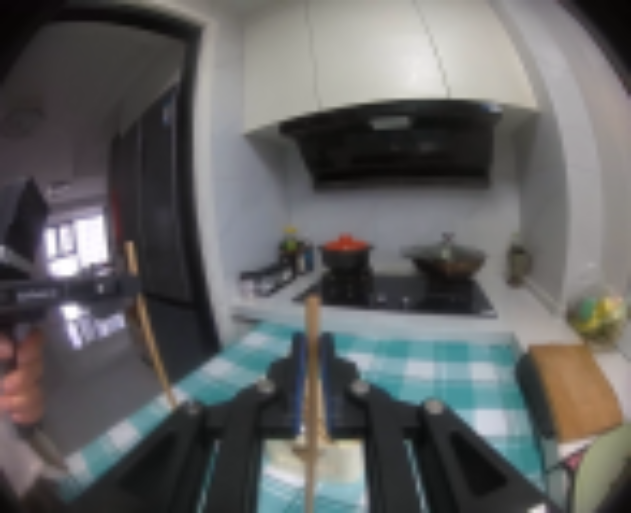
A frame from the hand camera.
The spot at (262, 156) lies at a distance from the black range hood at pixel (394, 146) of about sixty-three centimetres.
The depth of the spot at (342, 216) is one hundred twenty-four centimetres.
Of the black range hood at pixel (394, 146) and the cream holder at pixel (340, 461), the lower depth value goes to the cream holder.
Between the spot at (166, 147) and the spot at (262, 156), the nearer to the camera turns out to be the spot at (166, 147).
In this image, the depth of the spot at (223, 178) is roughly eighty-seven centimetres.
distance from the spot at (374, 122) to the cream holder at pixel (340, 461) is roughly one hundred one centimetres
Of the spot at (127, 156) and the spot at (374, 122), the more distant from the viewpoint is the spot at (127, 156).
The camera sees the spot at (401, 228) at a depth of one hundred thirteen centimetres.
